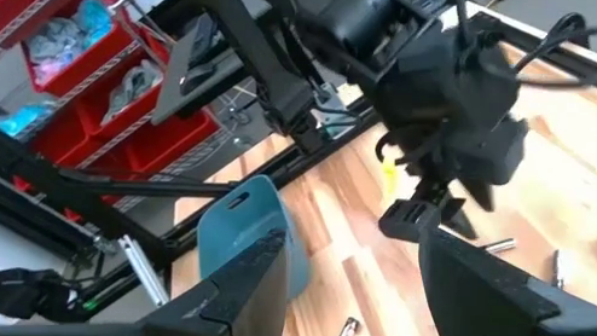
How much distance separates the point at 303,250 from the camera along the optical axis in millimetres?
567

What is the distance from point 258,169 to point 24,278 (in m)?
0.473

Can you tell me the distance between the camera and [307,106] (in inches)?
25.53

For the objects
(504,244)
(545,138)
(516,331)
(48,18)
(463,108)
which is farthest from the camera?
(48,18)

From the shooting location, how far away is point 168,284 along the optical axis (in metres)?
0.741

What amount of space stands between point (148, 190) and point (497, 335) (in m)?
0.679

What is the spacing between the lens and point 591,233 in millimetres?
382

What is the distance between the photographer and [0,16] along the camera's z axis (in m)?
1.963

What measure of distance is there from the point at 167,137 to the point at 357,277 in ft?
7.479

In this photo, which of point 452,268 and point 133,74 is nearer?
point 452,268

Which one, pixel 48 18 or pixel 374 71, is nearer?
pixel 374 71

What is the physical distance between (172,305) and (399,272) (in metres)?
0.455

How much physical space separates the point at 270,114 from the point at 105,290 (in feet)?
1.723

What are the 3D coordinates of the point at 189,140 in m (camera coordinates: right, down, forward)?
(-0.694, -0.173, 2.569)

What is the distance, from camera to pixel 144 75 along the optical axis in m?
2.315

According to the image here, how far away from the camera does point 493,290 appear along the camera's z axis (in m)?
0.067

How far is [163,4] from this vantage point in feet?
8.853

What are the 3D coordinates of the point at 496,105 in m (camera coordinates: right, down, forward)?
(0.143, -0.045, 0.275)

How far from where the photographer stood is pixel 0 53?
2091 millimetres

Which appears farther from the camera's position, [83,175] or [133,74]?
[133,74]

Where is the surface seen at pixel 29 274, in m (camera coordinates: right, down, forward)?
(-0.510, 0.204, 0.769)

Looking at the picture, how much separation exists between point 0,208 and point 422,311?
10.147ft

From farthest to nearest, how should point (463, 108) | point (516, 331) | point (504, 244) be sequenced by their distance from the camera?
point (504, 244) → point (463, 108) → point (516, 331)
